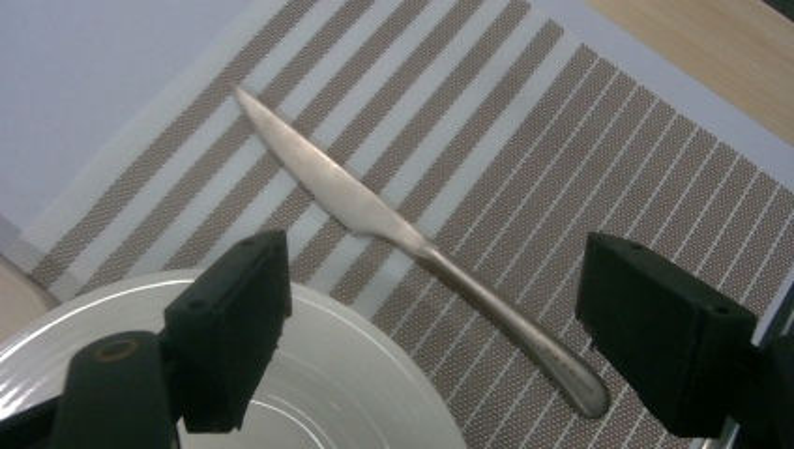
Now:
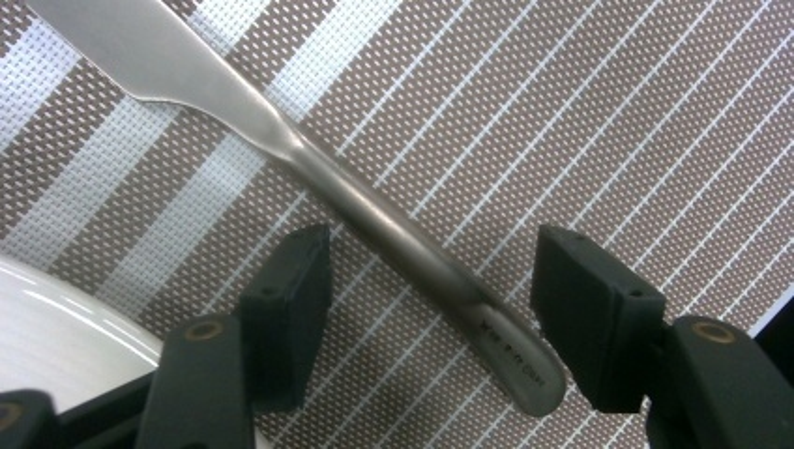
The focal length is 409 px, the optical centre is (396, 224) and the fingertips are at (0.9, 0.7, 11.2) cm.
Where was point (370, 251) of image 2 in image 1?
[473, 309]
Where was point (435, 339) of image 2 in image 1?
[517, 365]
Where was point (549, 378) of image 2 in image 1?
[597, 387]
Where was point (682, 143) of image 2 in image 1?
[671, 202]
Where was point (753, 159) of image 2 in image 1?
[723, 204]
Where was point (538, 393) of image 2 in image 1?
[590, 400]
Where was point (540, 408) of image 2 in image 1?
[594, 412]
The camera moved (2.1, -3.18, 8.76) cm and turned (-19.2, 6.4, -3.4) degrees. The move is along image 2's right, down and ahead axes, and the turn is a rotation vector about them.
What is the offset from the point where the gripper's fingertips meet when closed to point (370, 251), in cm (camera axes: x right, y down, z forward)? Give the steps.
Same point in image 1: (473, 309)
Lens distortion: small
With the camera's turn undone = (473, 309) rotated by (19.2, -6.4, 3.4) degrees = (424, 173)
Disparity in y = 173 - 251 = -78 px
Pixels from centre = 173 - 224 = -51 px
Depth = (focal length · move down - pixels from centre · move ahead) / disparity = (409 · (-3.18) - (-51) · 8.76) / (-78) = (-1300.62 - (-446.76)) / (-78) = -853.86 / (-78) = 10.9 cm
Right of the camera = (x - centre x) · depth / focal length = (370 - 396) · 10.9 / 409 = -0.7 cm
Down from the camera = (y - centre y) · depth / focal length = (251 - 224) · 10.9 / 409 = 0.7 cm
Offset = (right, down, depth) - fingertips = (-0.7, 0.7, 10.9) - (0.9, 0.7, 11.2) = (-1.6, 0.0, -0.3) cm
If I closed now, would that point be between the fingertips? yes
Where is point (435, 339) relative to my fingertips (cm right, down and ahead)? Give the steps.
Same point in image 1: (517, 365)
Lens distortion: small
With the camera's turn undone = (517, 365) rotated by (19.2, -6.4, 3.4) degrees = (459, 226)
Disparity in y = 226 - 339 = -113 px
Pixels from centre = 226 - 224 = 2 px
Depth = (focal length · move down - pixels from centre · move ahead) / disparity = (409 · (-3.18) - 2 · 8.76) / (-113) = (-1300.62 - 17.52) / (-113) = -1318.14 / (-113) = 11.7 cm
Right of the camera = (x - centre x) · depth / focal length = (435 - 396) · 11.7 / 409 = 1.1 cm
Down from the camera = (y - centre y) · depth / focal length = (339 - 224) · 11.7 / 409 = 3.3 cm
Offset = (right, down, depth) - fingertips = (1.1, 3.3, 11.7) - (0.9, 0.7, 11.2) = (0.2, 2.6, 0.5) cm
If I closed now, would that point be between the fingertips? no
